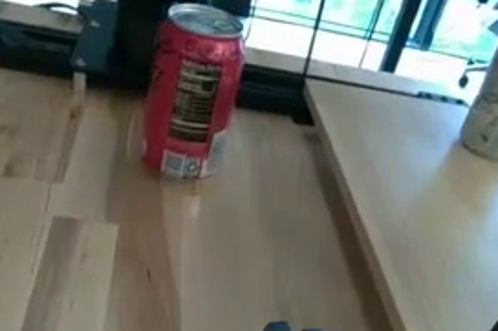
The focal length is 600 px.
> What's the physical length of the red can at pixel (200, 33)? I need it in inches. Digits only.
5.1
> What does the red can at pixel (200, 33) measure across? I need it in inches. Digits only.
2.4
